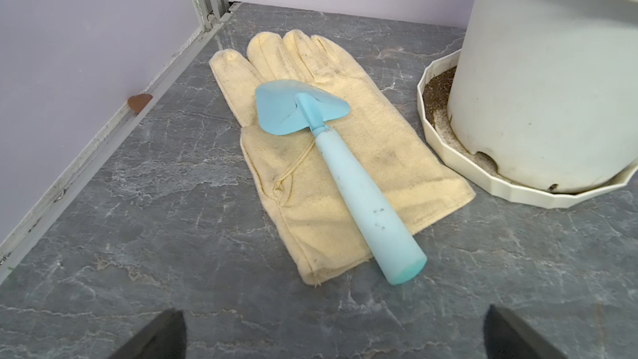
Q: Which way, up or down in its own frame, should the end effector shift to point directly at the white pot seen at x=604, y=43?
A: Up.
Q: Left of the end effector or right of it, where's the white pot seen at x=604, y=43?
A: Right.
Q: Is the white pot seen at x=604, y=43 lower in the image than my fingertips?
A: No.
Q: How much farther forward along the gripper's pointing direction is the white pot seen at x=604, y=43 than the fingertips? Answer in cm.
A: ~8.4cm.
